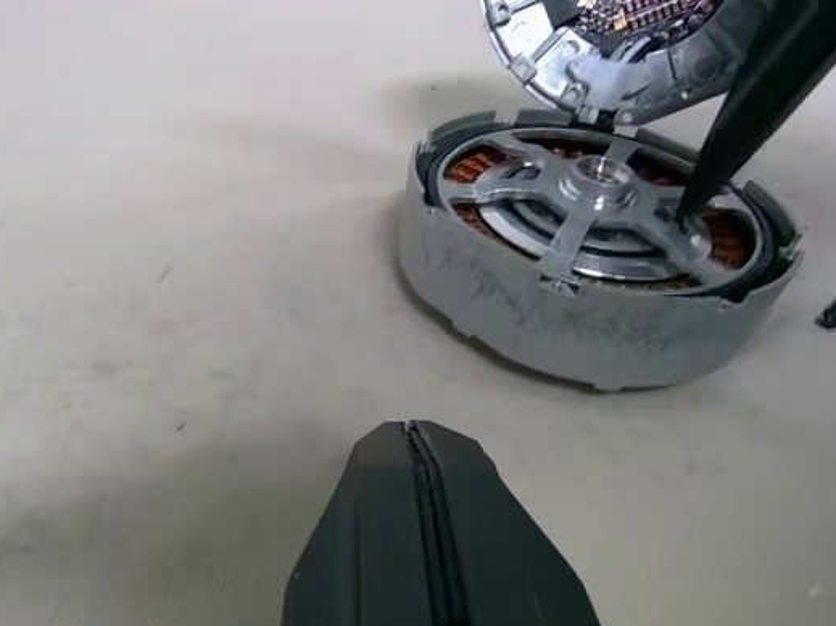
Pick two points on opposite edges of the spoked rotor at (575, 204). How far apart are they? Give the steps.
Actual size: about 8.1 cm
Opposite edges: (431, 186), (764, 228)
Size in pixels = sqrt((764 - 431)^2 + (228 - 186)^2) = 336 px
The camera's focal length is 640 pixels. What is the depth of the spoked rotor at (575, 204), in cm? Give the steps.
Depth = focal length * actual size / size in pixels = 640 * 8.1 / 336 = 15.4 cm
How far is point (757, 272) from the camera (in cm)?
14.4
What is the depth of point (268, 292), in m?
0.161
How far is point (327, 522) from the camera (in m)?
0.075
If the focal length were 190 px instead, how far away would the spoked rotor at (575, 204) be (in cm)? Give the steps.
Depth = focal length * actual size / size in pixels = 190 * 8.1 / 336 = 4.6 cm
